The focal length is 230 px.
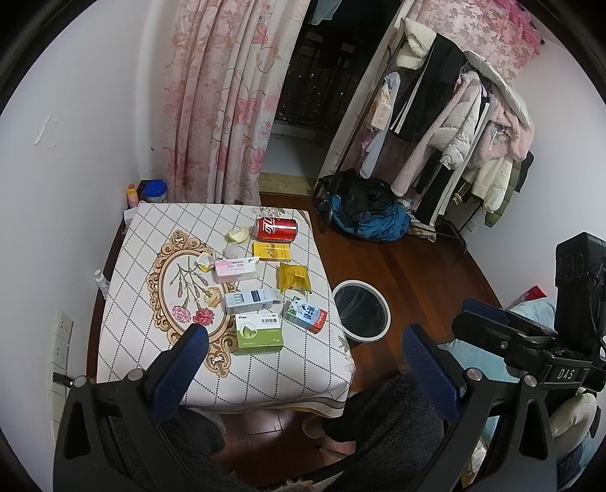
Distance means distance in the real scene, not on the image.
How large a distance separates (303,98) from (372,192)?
1808mm

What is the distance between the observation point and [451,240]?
192.9 cm

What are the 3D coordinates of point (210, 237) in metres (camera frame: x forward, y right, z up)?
(0.585, -0.253, 0.052)

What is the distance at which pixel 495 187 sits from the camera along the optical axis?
1.075 m

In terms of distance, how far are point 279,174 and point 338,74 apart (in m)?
1.621

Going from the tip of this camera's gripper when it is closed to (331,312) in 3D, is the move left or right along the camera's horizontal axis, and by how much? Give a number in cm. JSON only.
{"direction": "right", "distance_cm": 6.5}

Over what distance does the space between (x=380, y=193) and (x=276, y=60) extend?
949 mm

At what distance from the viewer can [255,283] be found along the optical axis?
53.5 centimetres

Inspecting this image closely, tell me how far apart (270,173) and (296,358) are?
1.576 metres

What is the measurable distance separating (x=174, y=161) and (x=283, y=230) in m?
0.773

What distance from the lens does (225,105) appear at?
2.852 feet

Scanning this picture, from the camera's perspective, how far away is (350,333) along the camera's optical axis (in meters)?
0.699

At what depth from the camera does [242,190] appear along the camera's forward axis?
4.216 ft

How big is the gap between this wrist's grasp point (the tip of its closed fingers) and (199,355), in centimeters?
6.2

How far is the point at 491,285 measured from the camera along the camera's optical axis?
1.566 m

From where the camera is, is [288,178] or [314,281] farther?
[288,178]

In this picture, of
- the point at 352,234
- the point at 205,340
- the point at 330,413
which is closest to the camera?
the point at 205,340

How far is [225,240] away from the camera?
0.592 metres

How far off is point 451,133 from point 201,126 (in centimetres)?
122.3

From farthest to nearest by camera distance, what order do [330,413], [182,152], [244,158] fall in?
[244,158], [182,152], [330,413]

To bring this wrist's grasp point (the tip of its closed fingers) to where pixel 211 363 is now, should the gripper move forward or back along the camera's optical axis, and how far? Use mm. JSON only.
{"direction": "forward", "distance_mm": 253}

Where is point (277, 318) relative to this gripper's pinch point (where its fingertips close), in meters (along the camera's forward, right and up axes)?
(0.302, -0.053, -0.082)

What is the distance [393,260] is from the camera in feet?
4.732

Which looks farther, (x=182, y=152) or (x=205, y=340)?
(x=182, y=152)

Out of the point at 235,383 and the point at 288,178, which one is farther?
the point at 288,178

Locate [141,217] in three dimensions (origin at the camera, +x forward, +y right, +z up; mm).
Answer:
(548, -478, 116)

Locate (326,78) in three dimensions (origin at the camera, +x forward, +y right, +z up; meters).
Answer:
(2.109, 0.248, 2.071)
